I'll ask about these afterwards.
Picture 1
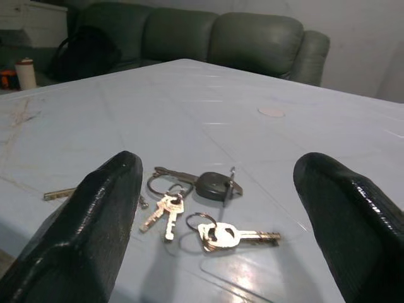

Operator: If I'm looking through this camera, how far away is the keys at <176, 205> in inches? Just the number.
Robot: 8.3
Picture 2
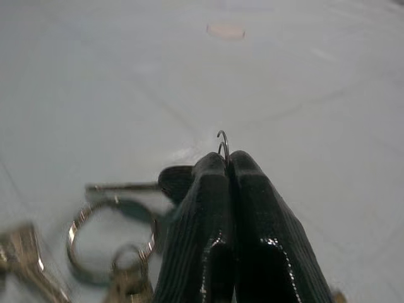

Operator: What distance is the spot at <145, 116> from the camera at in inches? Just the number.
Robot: 7.5
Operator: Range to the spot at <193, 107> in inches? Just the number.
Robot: 8.1
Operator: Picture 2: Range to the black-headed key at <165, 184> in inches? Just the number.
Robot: 5.6
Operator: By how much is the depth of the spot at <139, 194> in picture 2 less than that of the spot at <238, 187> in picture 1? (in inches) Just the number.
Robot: 4.0
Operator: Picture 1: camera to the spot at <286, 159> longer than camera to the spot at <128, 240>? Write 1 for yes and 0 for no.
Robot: 1
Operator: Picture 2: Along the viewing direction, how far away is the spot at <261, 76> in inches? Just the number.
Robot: 10.1
